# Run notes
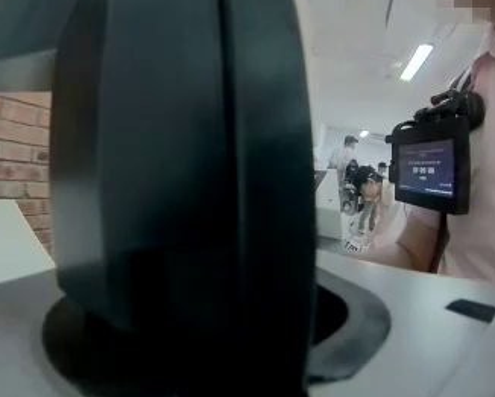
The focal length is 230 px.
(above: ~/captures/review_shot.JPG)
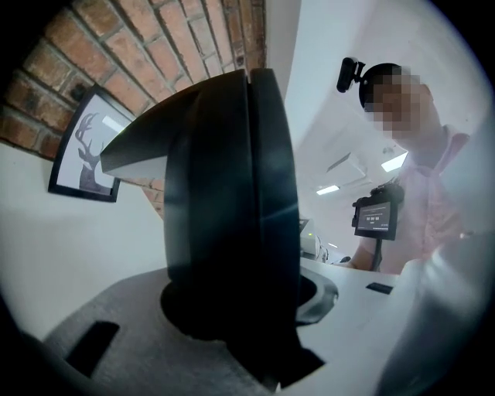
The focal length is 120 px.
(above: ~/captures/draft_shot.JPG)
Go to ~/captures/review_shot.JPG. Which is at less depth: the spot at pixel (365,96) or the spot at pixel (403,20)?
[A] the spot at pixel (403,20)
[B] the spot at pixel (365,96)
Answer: A
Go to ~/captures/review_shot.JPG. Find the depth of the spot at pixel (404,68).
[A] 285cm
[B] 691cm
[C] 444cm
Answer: A
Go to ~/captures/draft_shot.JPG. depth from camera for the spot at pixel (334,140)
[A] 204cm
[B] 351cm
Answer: A
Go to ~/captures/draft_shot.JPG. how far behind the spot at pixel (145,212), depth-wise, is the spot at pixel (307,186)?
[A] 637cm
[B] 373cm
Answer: B
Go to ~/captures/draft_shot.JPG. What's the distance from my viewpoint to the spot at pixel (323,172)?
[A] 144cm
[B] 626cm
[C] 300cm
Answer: C
